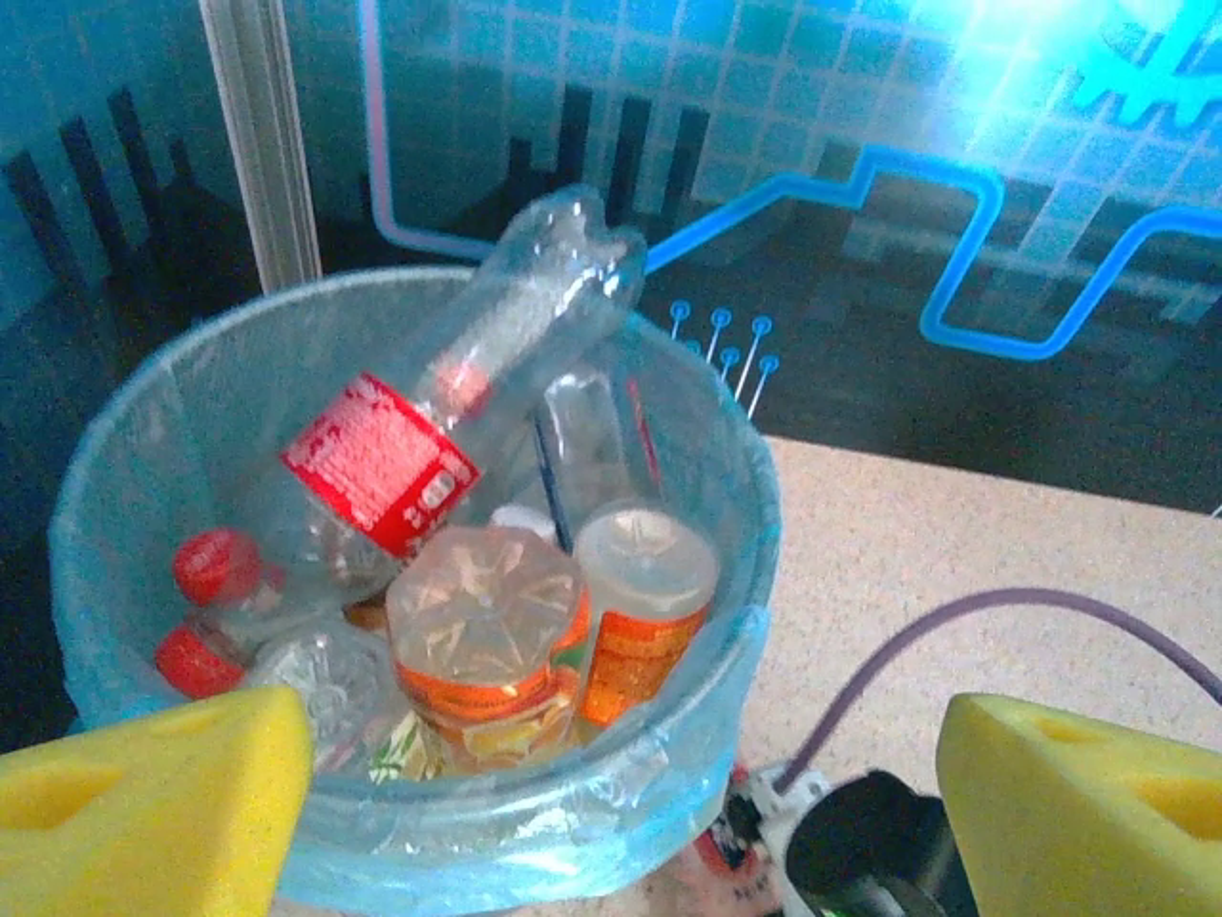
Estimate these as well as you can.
> need width of the bottle seen at column 401, row 447
A) 12 cm
B) 8 cm
C) 6 cm
C
> depth check: the bin seen at column 579, row 826 vs the bottle seen at column 401, row 447, which is farther
A) the bottle
B) the bin
A
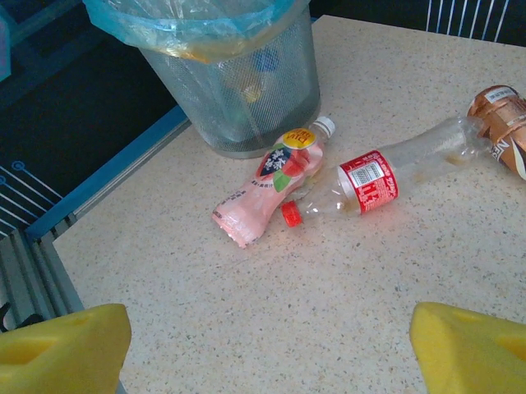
> need width of the red label seen at column 370, row 172
A) 5 cm
B) 1 cm
C) 2 cm
D) 3 cm
A
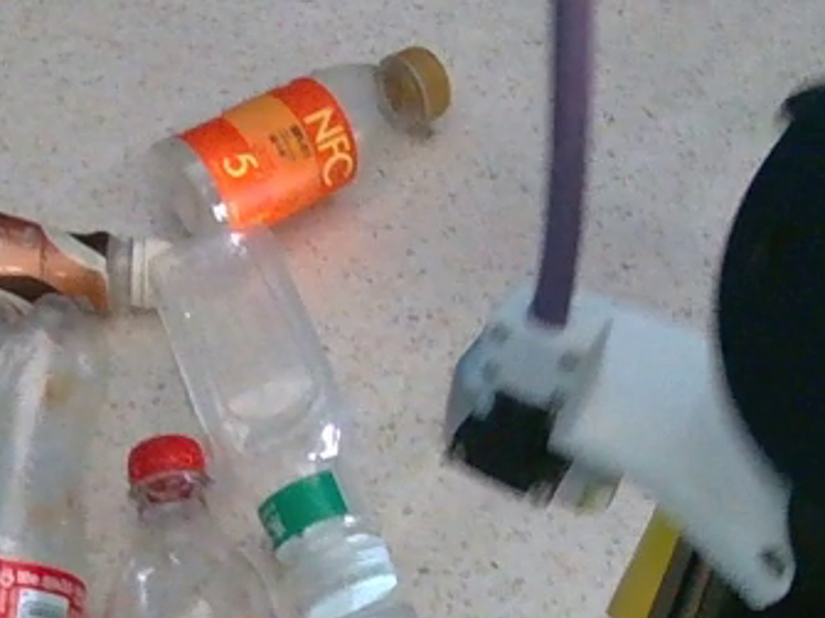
> need width of the orange bottle seen at column 249, row 168
A) 3 cm
B) 5 cm
C) 4 cm
D) 2 cm
B
